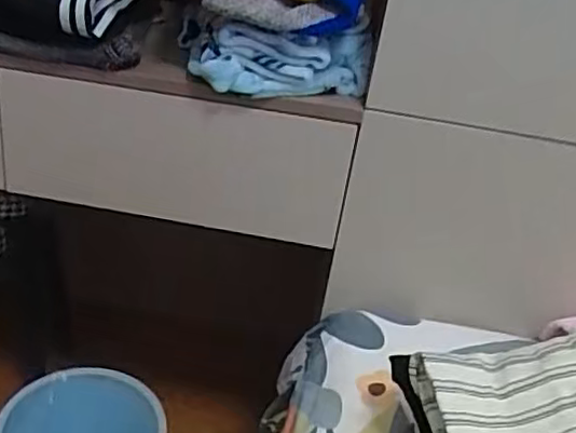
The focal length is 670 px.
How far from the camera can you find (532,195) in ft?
2.881

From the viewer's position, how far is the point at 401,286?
1048 millimetres

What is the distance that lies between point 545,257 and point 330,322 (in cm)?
31.6

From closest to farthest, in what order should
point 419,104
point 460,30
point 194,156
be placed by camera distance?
point 460,30 < point 419,104 < point 194,156

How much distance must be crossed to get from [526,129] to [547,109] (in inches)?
1.48

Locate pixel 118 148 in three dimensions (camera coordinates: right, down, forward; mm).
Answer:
(-216, -87, 844)

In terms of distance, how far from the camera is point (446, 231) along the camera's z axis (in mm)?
957

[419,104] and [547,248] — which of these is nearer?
[419,104]

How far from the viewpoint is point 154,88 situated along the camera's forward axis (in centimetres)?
80.2

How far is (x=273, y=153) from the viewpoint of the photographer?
829mm

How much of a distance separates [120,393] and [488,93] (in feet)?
2.311

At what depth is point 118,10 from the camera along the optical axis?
0.825 metres

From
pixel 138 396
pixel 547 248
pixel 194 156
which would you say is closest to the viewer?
pixel 194 156

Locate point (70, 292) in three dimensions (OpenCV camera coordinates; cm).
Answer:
(-41.7, 14.4, 127.8)

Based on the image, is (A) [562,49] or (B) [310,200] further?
(B) [310,200]

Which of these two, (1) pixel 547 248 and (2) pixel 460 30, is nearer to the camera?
(2) pixel 460 30

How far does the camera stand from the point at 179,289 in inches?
47.66

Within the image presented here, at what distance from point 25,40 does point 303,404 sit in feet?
1.765

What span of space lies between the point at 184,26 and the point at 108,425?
59.6cm

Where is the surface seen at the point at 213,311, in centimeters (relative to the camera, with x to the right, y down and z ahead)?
(-13.8, 17.2, 123.2)

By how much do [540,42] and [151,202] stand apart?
49.8cm

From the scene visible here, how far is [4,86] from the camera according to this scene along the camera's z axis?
823 mm

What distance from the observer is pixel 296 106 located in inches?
31.18
